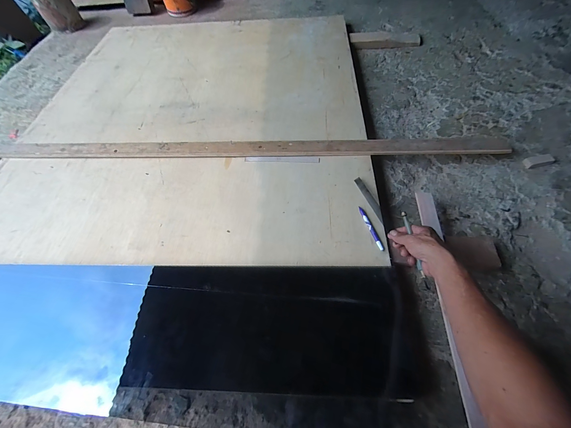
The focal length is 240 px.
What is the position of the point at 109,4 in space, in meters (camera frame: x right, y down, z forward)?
(-1.130, -1.345, 1.571)

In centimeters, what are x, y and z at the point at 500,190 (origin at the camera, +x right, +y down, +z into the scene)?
(61.0, -6.6, 69.3)

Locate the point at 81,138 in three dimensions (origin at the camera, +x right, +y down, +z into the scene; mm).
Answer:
(-723, -266, 866)

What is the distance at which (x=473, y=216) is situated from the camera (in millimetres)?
670

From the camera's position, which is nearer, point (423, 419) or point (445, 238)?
point (423, 419)

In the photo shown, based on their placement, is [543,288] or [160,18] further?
[160,18]

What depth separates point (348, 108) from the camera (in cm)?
84.9

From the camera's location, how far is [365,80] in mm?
1002

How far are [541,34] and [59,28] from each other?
7.918ft

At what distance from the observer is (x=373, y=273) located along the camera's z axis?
541 millimetres

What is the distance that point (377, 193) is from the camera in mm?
668

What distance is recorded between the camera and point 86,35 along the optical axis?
137.7cm

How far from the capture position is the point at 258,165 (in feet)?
2.464

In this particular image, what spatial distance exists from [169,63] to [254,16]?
0.612 meters

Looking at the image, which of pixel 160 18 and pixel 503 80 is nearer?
pixel 503 80

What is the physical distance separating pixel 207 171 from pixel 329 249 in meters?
0.436

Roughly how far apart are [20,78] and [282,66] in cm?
128.3

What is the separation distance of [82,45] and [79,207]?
3.994 feet

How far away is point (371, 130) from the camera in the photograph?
82.9 cm

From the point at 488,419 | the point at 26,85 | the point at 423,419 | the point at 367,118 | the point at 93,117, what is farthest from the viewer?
the point at 26,85

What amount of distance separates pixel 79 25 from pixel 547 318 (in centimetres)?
238.6

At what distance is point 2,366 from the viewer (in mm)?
573

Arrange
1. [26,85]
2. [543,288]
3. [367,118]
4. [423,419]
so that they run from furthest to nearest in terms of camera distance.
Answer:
[26,85], [367,118], [543,288], [423,419]
